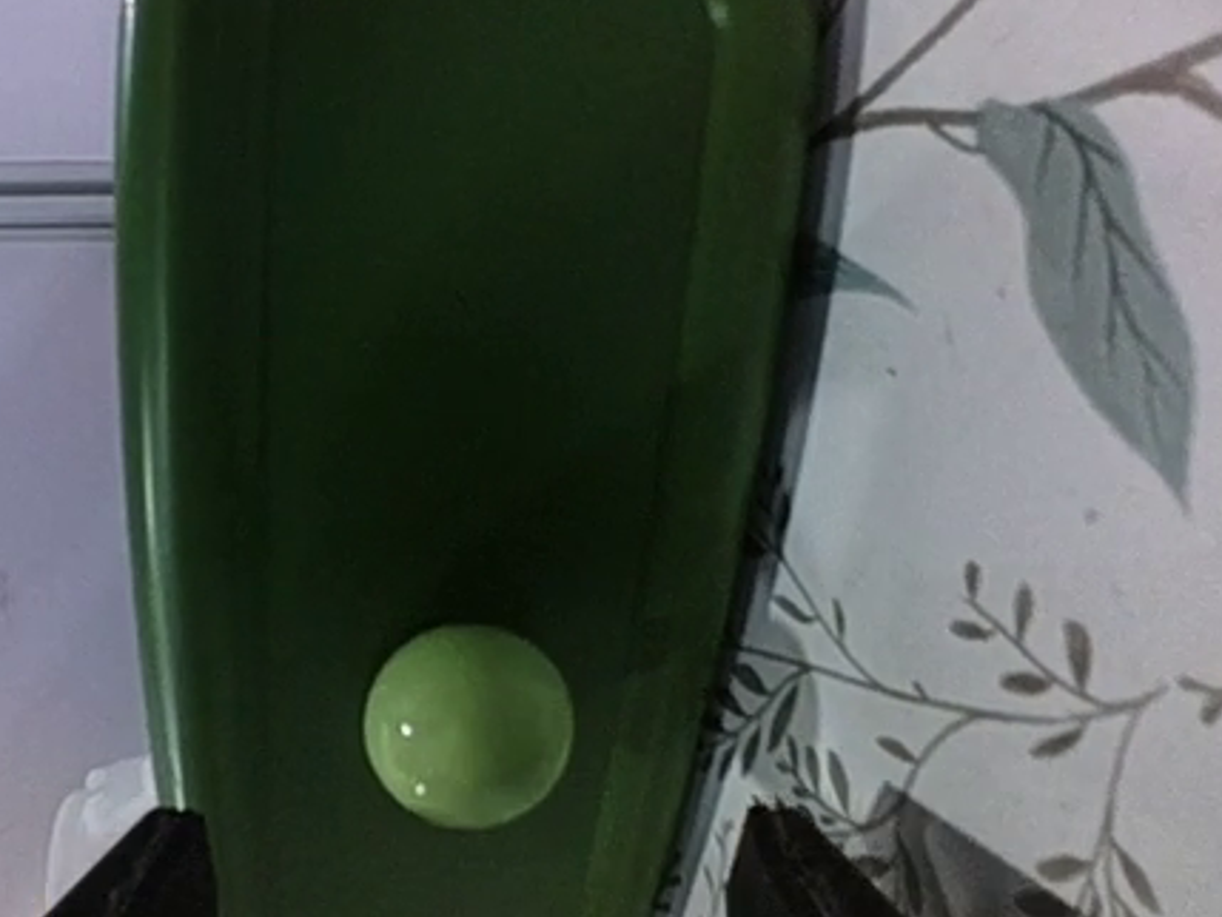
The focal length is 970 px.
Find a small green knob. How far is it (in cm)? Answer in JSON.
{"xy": [468, 710], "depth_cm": 9.8}
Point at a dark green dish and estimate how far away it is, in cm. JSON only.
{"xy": [462, 98], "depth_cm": 8.8}
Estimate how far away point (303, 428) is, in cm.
9.4
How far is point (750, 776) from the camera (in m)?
0.122
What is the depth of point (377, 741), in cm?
10.2
